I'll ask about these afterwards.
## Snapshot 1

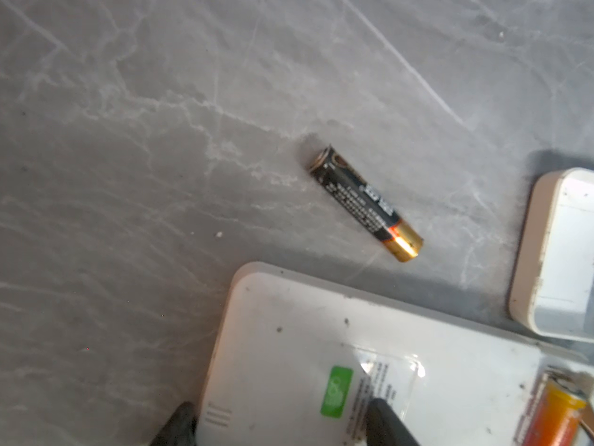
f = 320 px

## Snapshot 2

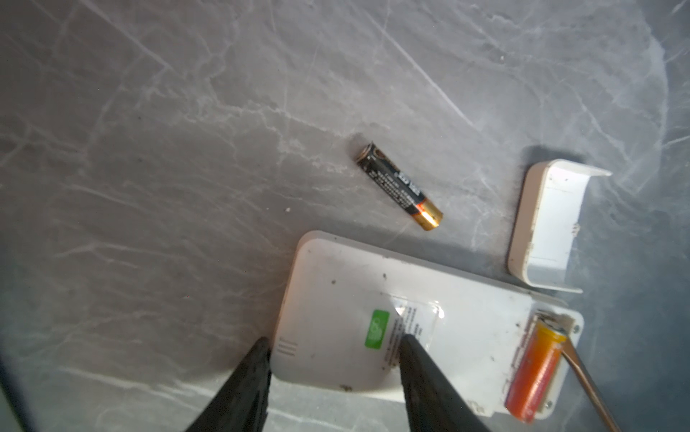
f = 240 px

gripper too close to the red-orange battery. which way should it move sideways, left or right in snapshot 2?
Left.
